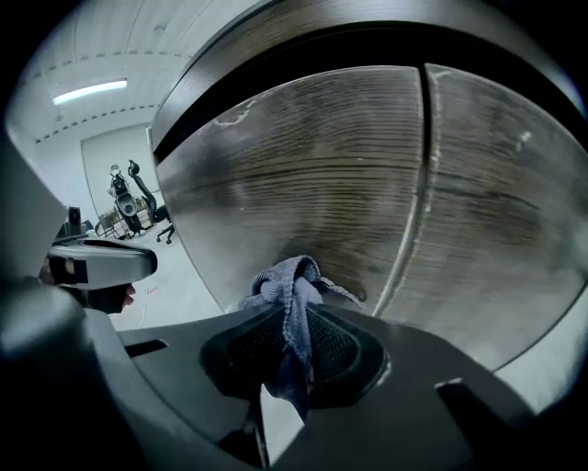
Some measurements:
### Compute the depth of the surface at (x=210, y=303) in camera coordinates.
approximately 69.7 centimeters

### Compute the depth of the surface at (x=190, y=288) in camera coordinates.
approximately 78.5 centimeters

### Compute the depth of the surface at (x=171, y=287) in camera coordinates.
approximately 78.1 centimeters

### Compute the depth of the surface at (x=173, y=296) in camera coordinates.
approximately 71.4 centimeters

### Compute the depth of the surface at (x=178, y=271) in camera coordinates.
approximately 93.3 centimeters

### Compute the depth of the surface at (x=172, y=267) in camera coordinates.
approximately 98.5 centimeters

